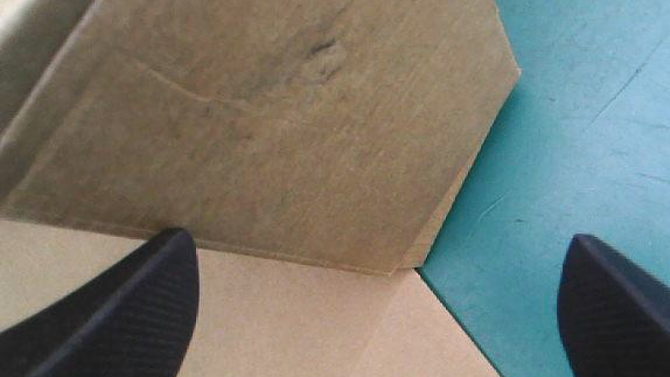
What vertical offset, in the gripper frame, lies between the brown box @ (286, 76) and the gripper's approach axis? Roughly is fine.
=> Jog 4 centimetres up.
Suppose you drive the end effector forward by 3.3 centimetres. Would you still come up short of the brown box @ (286, 76)? (Y/N)
=> N
